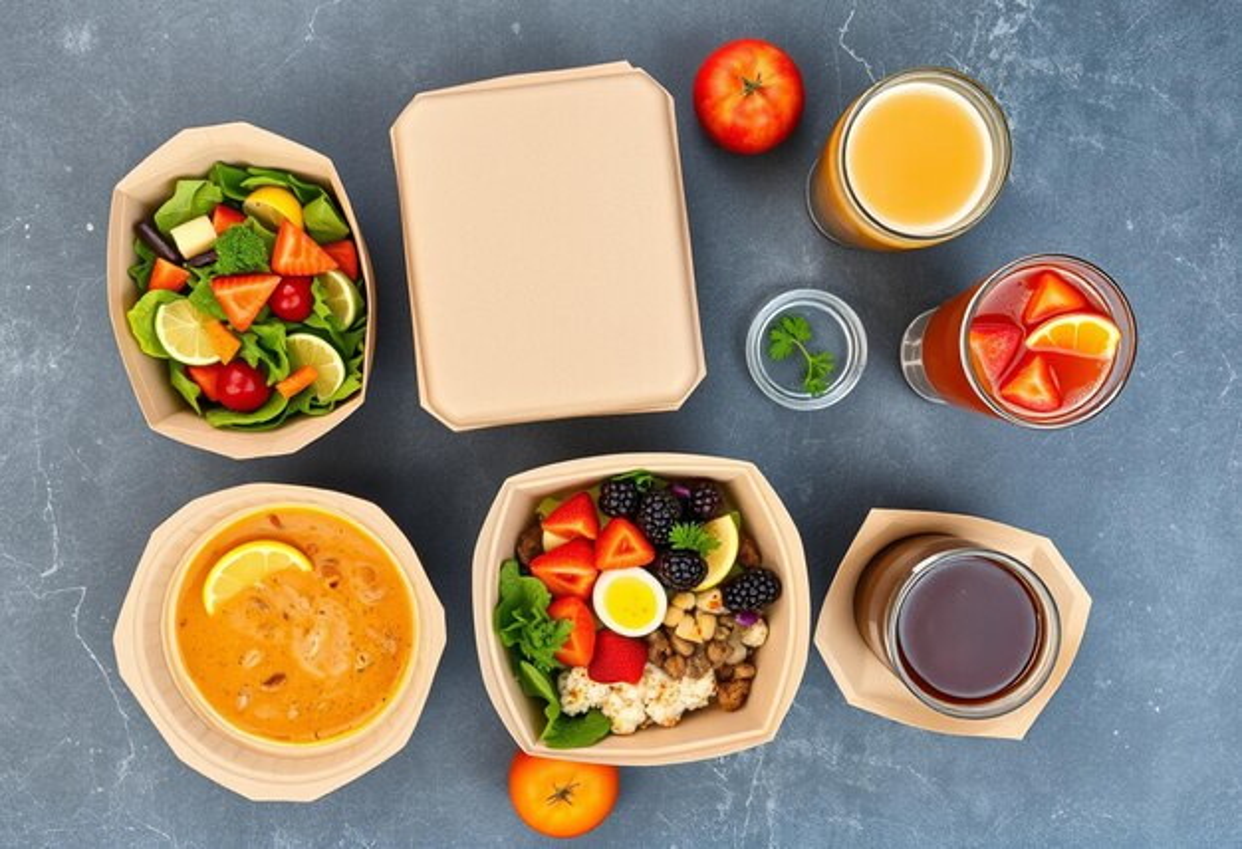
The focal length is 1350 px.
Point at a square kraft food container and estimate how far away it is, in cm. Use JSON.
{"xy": [546, 248], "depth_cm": 67.7}
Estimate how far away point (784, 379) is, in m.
0.76
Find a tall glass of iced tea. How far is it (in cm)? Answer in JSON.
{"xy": [1026, 344], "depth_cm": 68.3}
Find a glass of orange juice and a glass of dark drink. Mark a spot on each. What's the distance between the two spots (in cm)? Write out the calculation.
Glass of orange juice: pixel (911, 163), depth ~ 70.4 cm
Glass of dark drink: pixel (959, 623), depth ~ 69.3 cm
Gap across the image ~ 23.9 cm
Depth gap = 70.4 - 69.3 = 1.1 cm
Distance = sqrt(gap across the image**2 + depth gap**2) = sqrt(23.9**2 + 1.1**2) = 23.9 cm
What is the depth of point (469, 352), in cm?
67.8
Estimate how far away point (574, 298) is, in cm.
67.8
